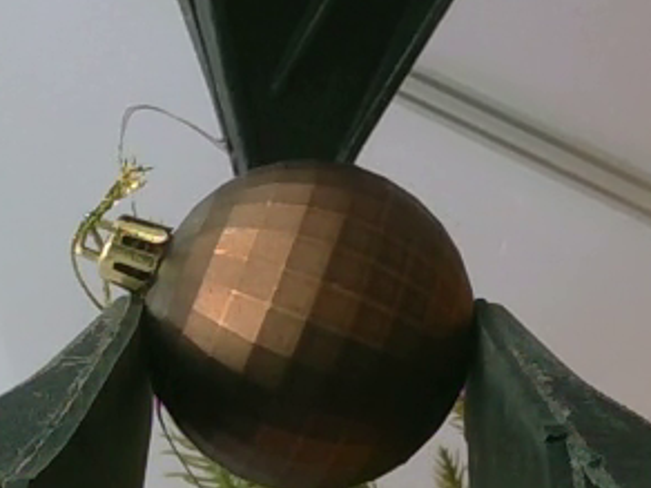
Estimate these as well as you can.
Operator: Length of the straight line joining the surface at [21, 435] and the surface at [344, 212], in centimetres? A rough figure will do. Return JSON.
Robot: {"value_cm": 5}
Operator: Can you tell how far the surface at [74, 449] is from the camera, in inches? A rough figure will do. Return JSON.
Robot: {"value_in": 4}
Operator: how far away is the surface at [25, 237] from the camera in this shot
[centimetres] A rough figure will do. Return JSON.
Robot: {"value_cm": 70}
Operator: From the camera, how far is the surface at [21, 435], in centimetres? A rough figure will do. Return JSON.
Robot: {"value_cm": 9}
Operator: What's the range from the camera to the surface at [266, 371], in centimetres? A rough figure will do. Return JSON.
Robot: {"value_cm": 12}
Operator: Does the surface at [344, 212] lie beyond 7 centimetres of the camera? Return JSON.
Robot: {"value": true}
